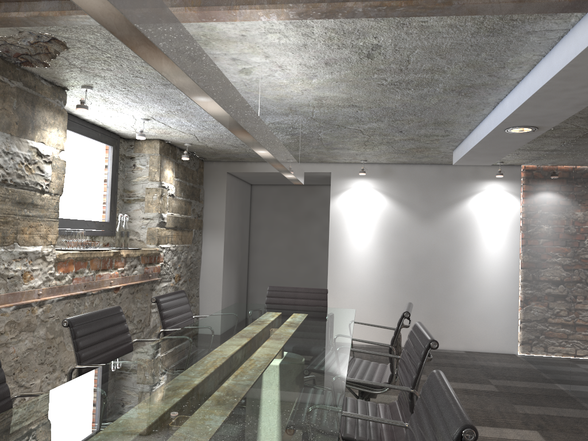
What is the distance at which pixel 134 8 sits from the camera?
40.3 inches

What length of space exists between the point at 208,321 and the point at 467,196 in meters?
3.95

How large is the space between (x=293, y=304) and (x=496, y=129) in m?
1.93

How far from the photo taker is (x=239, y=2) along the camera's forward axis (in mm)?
1960

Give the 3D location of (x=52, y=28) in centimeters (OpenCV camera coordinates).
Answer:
(-113, -90, 238)

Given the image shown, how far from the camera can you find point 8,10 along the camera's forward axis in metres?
2.09

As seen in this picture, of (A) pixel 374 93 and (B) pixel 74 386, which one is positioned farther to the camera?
(A) pixel 374 93

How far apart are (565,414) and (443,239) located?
253 cm

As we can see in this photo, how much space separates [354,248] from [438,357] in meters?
1.54

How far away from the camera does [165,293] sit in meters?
5.17

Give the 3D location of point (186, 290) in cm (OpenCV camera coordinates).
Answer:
(-122, 80, 576)

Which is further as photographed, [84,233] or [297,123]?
[297,123]

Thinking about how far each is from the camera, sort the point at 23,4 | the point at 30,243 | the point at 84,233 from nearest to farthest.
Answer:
the point at 23,4 < the point at 30,243 < the point at 84,233

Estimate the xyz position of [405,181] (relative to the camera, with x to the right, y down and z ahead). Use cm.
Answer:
(132, -46, 601)

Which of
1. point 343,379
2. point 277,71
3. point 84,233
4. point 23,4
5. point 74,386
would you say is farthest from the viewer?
point 84,233

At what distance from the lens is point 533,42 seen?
92.0 inches

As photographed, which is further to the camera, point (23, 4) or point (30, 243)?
point (30, 243)

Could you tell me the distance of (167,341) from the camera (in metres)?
2.39

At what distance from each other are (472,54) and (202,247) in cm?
446

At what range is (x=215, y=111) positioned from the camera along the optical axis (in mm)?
1716

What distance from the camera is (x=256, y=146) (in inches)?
91.7

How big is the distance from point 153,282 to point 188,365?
305 centimetres

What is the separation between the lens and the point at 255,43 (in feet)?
8.12
